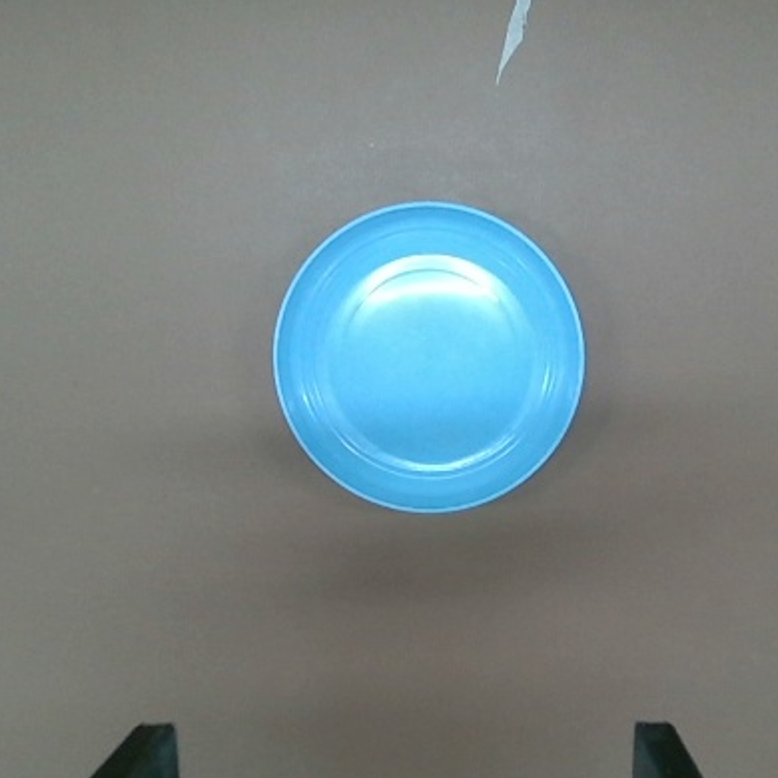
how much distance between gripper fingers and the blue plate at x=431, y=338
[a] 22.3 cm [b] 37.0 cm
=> b
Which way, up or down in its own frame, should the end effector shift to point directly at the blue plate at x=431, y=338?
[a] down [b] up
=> b
